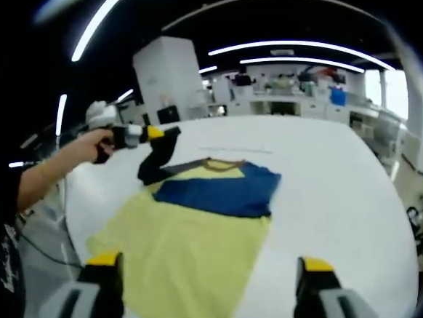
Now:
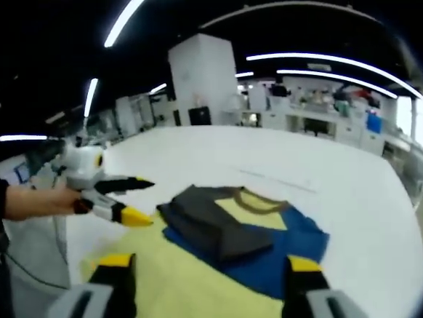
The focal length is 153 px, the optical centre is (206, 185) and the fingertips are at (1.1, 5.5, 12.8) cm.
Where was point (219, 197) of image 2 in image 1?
[191, 167]
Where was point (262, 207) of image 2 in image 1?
[225, 166]
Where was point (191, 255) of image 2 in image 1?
[177, 205]
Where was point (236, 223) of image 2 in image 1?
[206, 179]
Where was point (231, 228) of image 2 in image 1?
[202, 184]
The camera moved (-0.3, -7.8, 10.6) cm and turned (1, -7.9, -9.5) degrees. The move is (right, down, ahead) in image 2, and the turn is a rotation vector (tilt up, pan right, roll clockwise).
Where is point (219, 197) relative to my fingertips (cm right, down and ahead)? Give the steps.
In image 1: (191, 167)
Lens distortion: small
Corrected for the turn = (191, 167) rotated by (-1, 7.9, 9.5) degrees = (215, 169)
Parallax in y = 169 - 197 = -28 px
Pixels from centre = 169 - 185 = -16 px
Depth = (focal length · move down - pixels from centre · move ahead) / parallax = (153 · (-7.8) - (-16) · 10.6) / (-28) = (-1193.4 - (-169.6)) / (-28) = -1023.8 / (-28) = 36.6 cm
Right of the camera = (x - centre x) · depth / focal length = (219 - 206) · 36.6 / 153 = 3.1 cm
Down from the camera = (y - centre y) · depth / focal length = (197 - 185) · 36.6 / 153 = 2.9 cm
From the fingertips = (right, down, depth) - fingertips = (3.1, 2.9, 36.6) - (1.1, 5.5, 12.8) = (2.0, -2.6, 23.8) cm
Between the fingers? no
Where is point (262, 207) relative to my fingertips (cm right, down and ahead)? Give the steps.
In image 1: (225, 166)
Lens distortion: small
Corrected for the turn = (225, 166) rotated by (-1, 7.9, 9.5) degrees = (250, 173)
Parallax in y = 173 - 207 = -34 px
Pixels from centre = 173 - 185 = -12 px
Depth = (focal length · move down - pixels from centre · move ahead) / parallax = (153 · (-7.8) - (-12) · 10.6) / (-34) = (-1193.4 - (-127.2)) / (-34) = -1066.2 / (-34) = 31.4 cm
Right of the camera ≈ 12.1 cm
Down from the camera ≈ 4.7 cm
From the fingertips = (right, down, depth) - fingertips = (12.1, 4.7, 31.4) - (1.1, 5.5, 12.8) = (11.0, -0.8, 18.6) cm
Between the fingers? no
